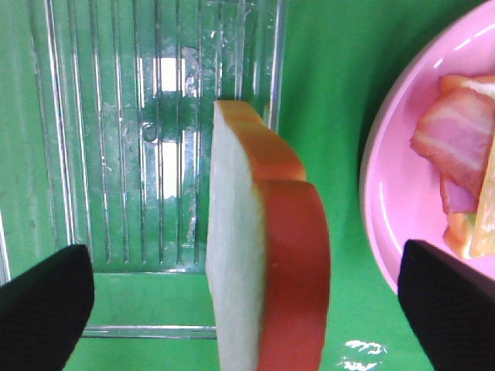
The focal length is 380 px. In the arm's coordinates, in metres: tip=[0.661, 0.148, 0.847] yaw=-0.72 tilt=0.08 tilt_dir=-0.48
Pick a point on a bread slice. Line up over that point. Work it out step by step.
Bread slice: pixel (268, 253)
Going straight down, the gripper lands at: (245, 268)
Gap right in the image: about 0.005 m
Gap up in the image: about 0.016 m
Image right, in the arm's axes = (cos(yaw), sin(yaw)) = (cos(-0.72), sin(-0.72)) = (0.752, -0.659)
Image up, in the arm's axes = (-sin(yaw), cos(yaw)) = (0.659, 0.752)
Move = gap right * image right + gap up * image up = 0.005 * (0.752, -0.659) + 0.016 * (0.659, 0.752) = (0.014, 0.009) m
Goal = tip + move = (0.661, 0.148) + (0.014, 0.009) = (0.675, 0.157) m
Distance to move = sqrt(0.014^2 + 0.009^2) = 0.017 m
Lined up before the move (within 0.02 m)? 0.017 < 0.02, so yes
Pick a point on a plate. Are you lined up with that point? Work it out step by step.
Plate: pixel (399, 185)
Going straight down, the gripper lands at: (245, 268)
Gap right in the image: about 0.103 m
Gap up in the image: about -0.014 m (as if seen from straight overhead; perspective puts the point's pixel above the landing spot)
Image right, in the arm's axes = (cos(yaw), sin(yaw)) = (cos(-0.72), sin(-0.72)) = (0.752, -0.659)
Image up, in the arm's axes = (-sin(yaw), cos(yaw)) = (0.659, 0.752)
Move = gap right * image right + gap up * image up = 0.103 * (0.752, -0.659) + (-0.014) * (0.659, 0.752) = (0.068, -0.078) m
Goal = tip + move = (0.661, 0.148) + (0.068, -0.078) = (0.729, 0.070) m
Distance to move = sqrt(0.068^2 + (-0.078)^2) = 0.103 m
Lined up (within 0.02 m)? 0.103 >= 0.02, so no
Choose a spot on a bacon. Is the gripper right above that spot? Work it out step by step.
Bacon: pixel (452, 137)
Going straight down, the gripper lands at: (245, 268)
Gap right in the image: about 0.115 m
Gap up in the image: about 0.021 m
Image right, in the arm's axes = (cos(yaw), sin(yaw)) = (cos(-0.72), sin(-0.72)) = (0.752, -0.659)
Image up, in the arm's axes = (-sin(yaw), cos(yaw)) = (0.659, 0.752)
Move = gap right * image right + gap up * image up = 0.115 * (0.752, -0.659) + 0.021 * (0.659, 0.752) = (0.100, -0.060) m
Goal = tip + move = (0.661, 0.148) + (0.100, -0.060) = (0.761, 0.088) m
Distance to move = sqrt(0.100^2 + (-0.060)^2) = 0.117 m
Lined up (within 0.02 m)? 0.117 >= 0.02, so no
